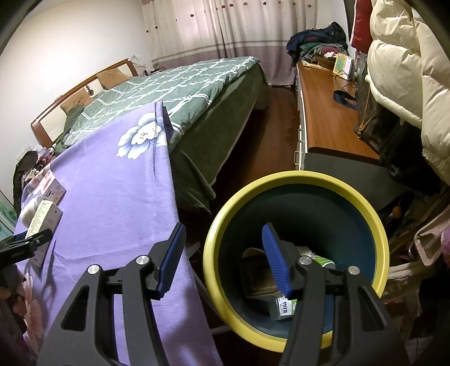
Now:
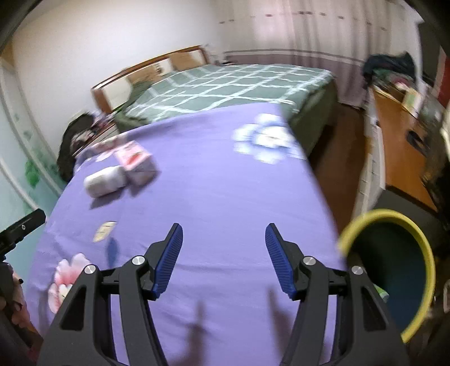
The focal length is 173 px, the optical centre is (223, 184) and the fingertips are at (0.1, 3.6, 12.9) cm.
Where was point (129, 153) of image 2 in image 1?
[45, 181]
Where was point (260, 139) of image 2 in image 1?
[136, 138]
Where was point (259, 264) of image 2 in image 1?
[113, 250]
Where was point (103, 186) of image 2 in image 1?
[31, 216]
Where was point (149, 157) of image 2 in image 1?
[54, 180]
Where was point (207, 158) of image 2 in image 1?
[97, 169]
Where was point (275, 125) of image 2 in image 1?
[151, 122]
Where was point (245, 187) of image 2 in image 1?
[114, 186]
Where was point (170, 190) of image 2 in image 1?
[70, 204]
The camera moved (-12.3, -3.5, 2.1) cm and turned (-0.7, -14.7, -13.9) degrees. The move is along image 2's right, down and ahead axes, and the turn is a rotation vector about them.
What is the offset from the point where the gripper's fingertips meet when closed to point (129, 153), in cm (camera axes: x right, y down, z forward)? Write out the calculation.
Match in image 1: (45, 181)
Lens distortion: too large to triangulate
Estimated depth ≈ 29.0 cm
Right of the camera ≈ -17.7 cm
Down from the camera ≈ -5.9 cm
From the fingertips = (right, down, depth) - fingertips = (-17.7, -5.9, 29.0) - (0.1, 3.6, 12.9) = (-17.8, -9.5, 16.1) cm
If I closed now, would that point be between the fingertips? no
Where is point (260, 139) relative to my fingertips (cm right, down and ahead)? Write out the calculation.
Match in image 1: (136, 138)
Lens distortion: too large to triangulate
Estimated depth ≈ 28.9 cm
Right of the camera ≈ 6.4 cm
Down from the camera ≈ -7.8 cm
From the fingertips = (right, down, depth) - fingertips = (6.4, -7.8, 28.9) - (0.1, 3.6, 12.9) = (6.3, -11.4, 16.0) cm
If I closed now, would that point be between the fingertips? no
